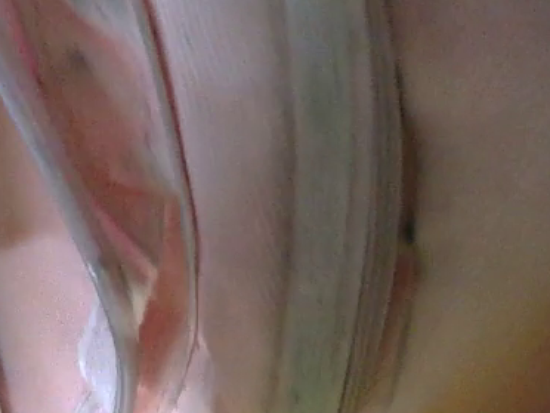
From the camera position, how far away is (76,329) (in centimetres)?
13.3

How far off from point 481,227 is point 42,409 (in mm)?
127

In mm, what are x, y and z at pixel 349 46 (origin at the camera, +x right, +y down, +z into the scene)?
(9, -20, 74)

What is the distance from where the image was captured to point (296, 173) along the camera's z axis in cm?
8.0

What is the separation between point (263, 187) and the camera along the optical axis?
84mm

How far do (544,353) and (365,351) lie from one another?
2.4cm

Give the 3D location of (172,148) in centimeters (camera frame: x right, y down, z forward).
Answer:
(-1.6, -0.9, 9.4)

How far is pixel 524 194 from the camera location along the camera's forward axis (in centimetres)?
7.4

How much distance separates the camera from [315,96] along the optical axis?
76mm

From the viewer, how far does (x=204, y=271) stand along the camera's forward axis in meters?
0.095

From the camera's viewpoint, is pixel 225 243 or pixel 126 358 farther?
pixel 126 358

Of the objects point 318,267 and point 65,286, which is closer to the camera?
point 318,267

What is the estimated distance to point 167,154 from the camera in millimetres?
96

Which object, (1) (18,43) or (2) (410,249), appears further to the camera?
(1) (18,43)

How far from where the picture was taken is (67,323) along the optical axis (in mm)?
135

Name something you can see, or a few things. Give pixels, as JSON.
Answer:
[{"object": "clear plastic panel", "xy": [49, 184]}]

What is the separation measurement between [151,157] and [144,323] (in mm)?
32

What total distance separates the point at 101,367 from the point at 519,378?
8.6cm
